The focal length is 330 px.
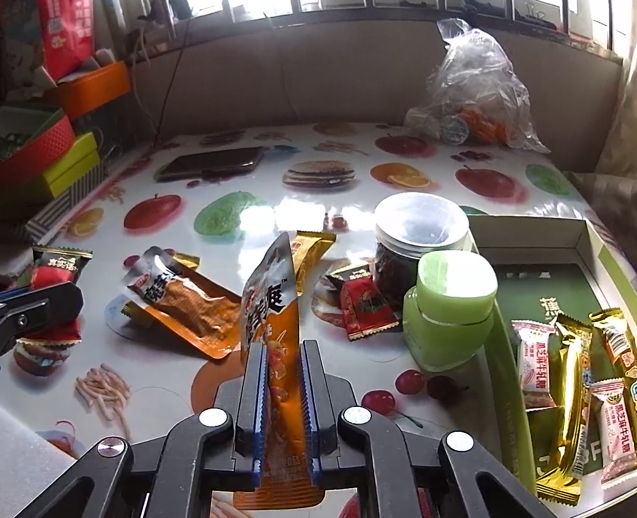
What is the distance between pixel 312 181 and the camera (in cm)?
41.1

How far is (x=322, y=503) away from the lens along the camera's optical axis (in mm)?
144

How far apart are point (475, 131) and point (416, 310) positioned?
0.41 metres

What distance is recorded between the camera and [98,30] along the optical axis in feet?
1.64

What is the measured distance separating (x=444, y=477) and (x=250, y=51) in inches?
27.23

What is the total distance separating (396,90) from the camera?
569mm

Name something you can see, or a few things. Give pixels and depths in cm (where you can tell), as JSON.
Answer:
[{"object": "clear-lidded jar", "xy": [421, 232]}, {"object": "orange konjac pouch", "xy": [272, 329], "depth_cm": 13.0}, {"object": "clear plastic bag", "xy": [475, 91]}, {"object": "green tray", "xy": [626, 275]}, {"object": "green jar", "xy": [453, 313], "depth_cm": 16.8}]

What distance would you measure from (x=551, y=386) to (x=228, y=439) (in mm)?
200

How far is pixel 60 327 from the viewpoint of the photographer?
0.12 metres

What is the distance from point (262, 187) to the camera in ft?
1.35

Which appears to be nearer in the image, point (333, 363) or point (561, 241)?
point (333, 363)

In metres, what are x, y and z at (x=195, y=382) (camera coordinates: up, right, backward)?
(-0.085, -0.083, -0.206)

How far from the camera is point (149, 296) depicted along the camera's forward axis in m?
0.24

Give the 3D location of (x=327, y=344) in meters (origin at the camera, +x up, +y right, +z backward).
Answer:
(-0.059, 0.007, -0.227)

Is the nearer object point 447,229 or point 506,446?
point 506,446

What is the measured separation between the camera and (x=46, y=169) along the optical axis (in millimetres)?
395

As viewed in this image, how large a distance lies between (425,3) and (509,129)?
31.4 centimetres

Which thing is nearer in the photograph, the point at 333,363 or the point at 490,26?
the point at 333,363
